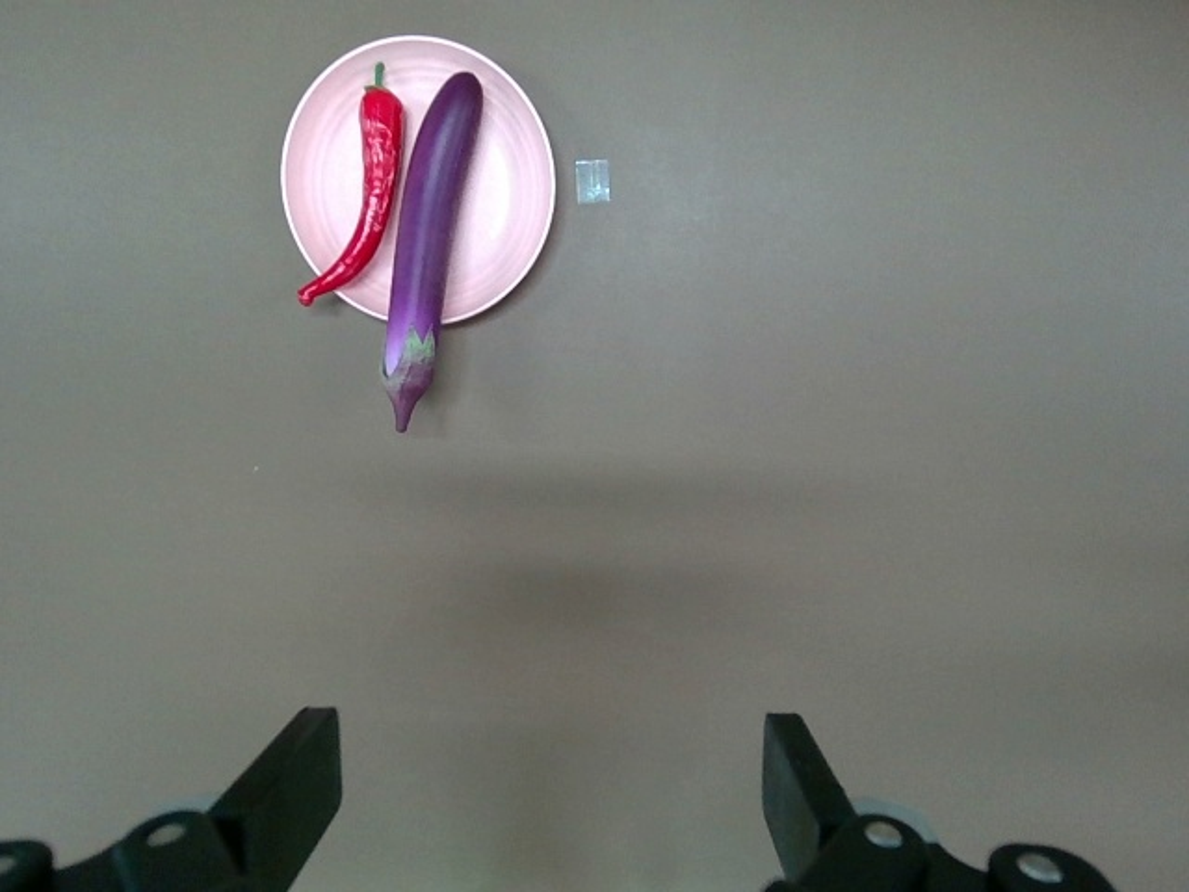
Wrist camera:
- Suppose a sheet of paper hides the photo's left half. Would most of the red chili pepper at pixel (x=381, y=112) be hidden?
A: no B: yes
- B
- If the two vertical halves of the frame changed places, would the red chili pepper at pixel (x=381, y=112) be found to the left of the centre line?
A: no B: yes
- A
